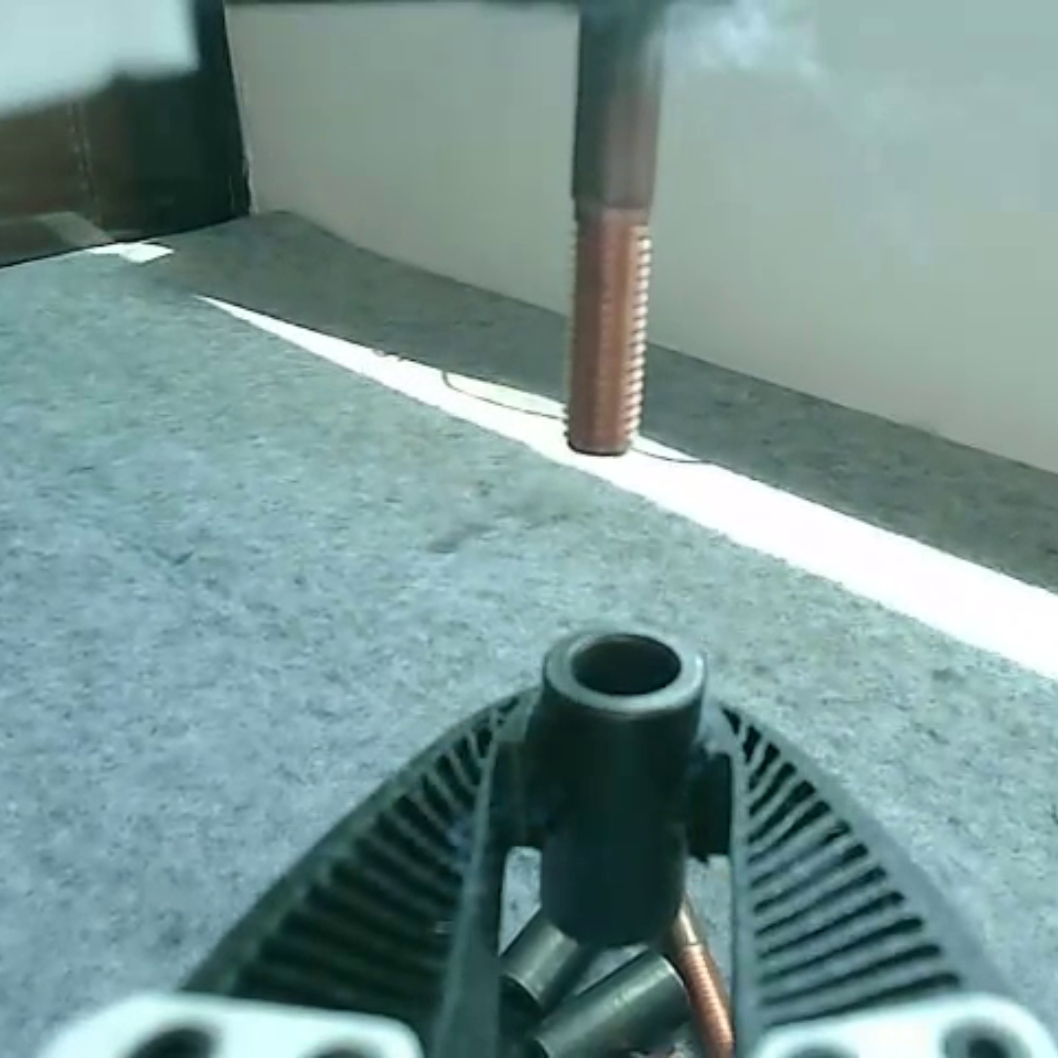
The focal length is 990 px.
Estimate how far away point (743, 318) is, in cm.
53.8
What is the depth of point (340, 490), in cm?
41.6
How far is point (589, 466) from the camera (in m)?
0.447
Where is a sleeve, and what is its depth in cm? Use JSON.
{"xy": [609, 761], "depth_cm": 11.0}
